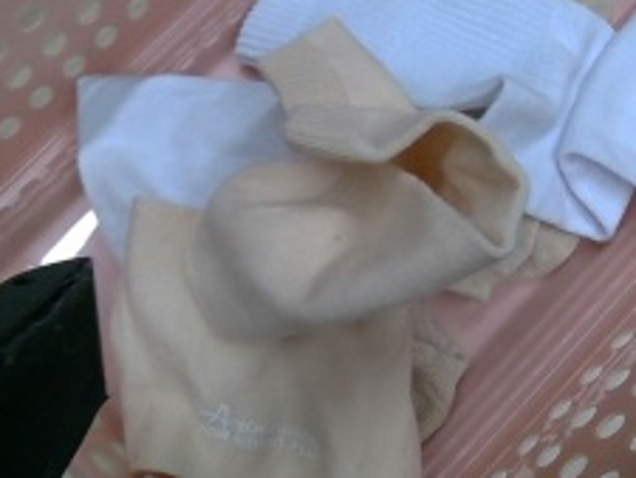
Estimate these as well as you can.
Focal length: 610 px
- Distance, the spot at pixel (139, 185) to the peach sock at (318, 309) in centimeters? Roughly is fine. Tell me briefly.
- About 10 cm apart.
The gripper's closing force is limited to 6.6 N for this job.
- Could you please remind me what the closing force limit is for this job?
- The closing force limit is 6.6 N.
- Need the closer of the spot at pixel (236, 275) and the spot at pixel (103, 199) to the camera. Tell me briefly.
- the spot at pixel (236, 275)
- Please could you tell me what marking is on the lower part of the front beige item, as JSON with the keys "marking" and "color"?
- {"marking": "blurry script-like lettering", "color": "white"}
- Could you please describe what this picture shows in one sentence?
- Several beige and white socks lie in a pink plastic basket with holes in its sides, and a dark object, probably part of the gripper, shows at the left edge.
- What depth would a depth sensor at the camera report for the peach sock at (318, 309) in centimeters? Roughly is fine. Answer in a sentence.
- Its depth is about 14 cm.
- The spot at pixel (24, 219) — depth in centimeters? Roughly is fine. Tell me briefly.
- Estimated at 22 cm.
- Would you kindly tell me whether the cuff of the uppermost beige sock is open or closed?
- Partly open
